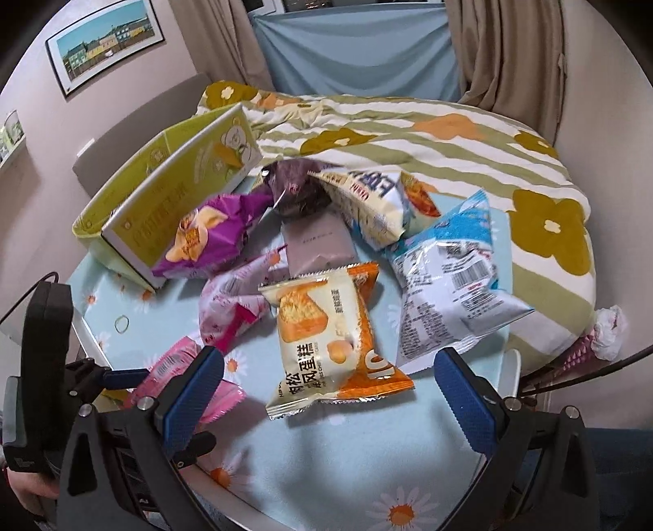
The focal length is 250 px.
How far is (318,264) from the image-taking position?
0.222 metres

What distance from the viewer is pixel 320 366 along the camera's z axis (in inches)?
5.92

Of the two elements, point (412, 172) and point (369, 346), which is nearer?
point (369, 346)

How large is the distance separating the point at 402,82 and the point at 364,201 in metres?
1.416

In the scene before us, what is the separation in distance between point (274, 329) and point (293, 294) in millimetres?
59

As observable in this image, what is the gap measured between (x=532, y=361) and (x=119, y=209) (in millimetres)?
744

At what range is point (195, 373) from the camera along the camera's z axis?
0.082 metres

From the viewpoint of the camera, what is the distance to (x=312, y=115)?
2.967 ft

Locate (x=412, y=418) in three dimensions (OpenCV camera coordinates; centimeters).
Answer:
(6.4, 10.5, 16.0)

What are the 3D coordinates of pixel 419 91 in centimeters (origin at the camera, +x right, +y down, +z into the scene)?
(53.1, -106.5, 106.6)

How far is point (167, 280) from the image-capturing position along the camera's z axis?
29.9 cm

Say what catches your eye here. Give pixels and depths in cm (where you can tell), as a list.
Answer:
- pink pack (179, 368)
- grey-brown pack (318, 241): 23.3 cm
- green box (163, 196): 24.8 cm
- striped bed quilt (449, 135): 66.5 cm
- daisy tablecloth (367, 470): 14.4 cm
- purple bag (204, 233): 21.4 cm

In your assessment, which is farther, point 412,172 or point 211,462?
point 412,172

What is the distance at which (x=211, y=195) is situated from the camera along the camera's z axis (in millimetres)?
324

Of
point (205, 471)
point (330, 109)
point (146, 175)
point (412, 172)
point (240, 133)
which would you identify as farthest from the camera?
point (330, 109)

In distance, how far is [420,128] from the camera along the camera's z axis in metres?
0.715

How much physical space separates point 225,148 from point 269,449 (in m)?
0.380

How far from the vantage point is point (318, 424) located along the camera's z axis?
0.563 ft
